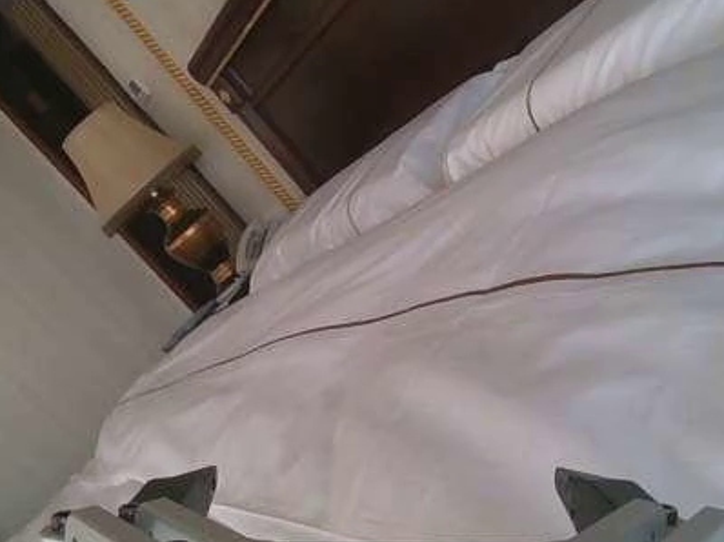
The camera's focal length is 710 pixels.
range to the surface at [493, 15]:
1.39 m
the surface at [628, 193] z distance from camera:
0.43 m
the surface at [15, 190] vs the surface at [522, 128] depth delta:
2.53 m
less depth (the surface at [224, 15] vs the surface at [35, 448]):
The surface at [224, 15]
direct distance the surface at [522, 128]–the surface at [628, 193]:
0.52 m
3D dist the surface at [148, 219] to the surface at [493, 15]:
2.59 m
the surface at [148, 219] range from camera:
3.60 m
